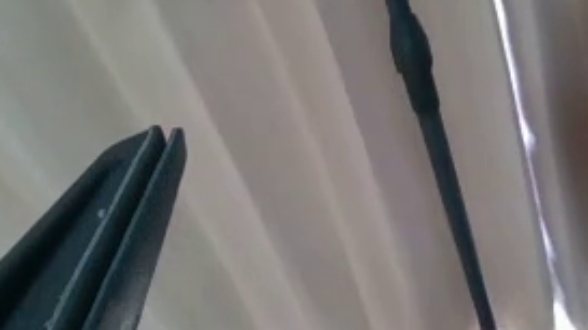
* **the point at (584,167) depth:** 0.994 m
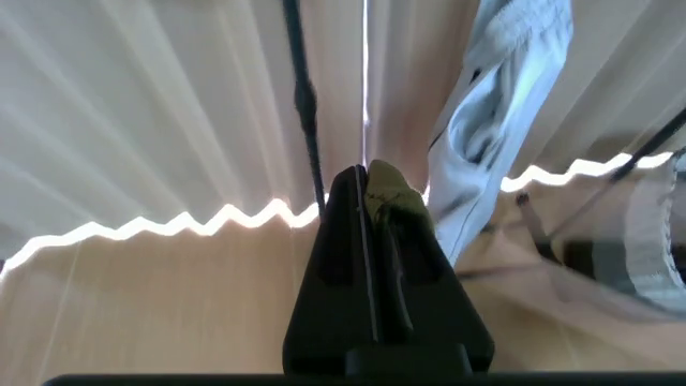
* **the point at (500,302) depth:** 1.165 m
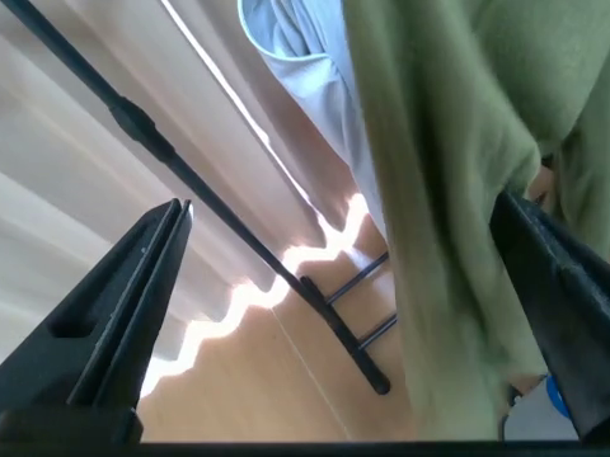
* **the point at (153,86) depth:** 0.736 m
